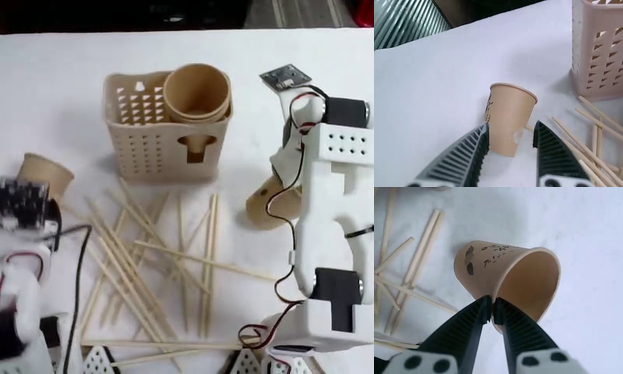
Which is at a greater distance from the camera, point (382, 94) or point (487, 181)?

point (382, 94)

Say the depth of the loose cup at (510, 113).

around 221 millimetres

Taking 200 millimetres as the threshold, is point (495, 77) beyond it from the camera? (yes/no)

yes

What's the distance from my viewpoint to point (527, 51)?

around 354 millimetres

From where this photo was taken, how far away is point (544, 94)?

around 289 millimetres

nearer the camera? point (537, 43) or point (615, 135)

point (615, 135)

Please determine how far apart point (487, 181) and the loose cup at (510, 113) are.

around 104 millimetres

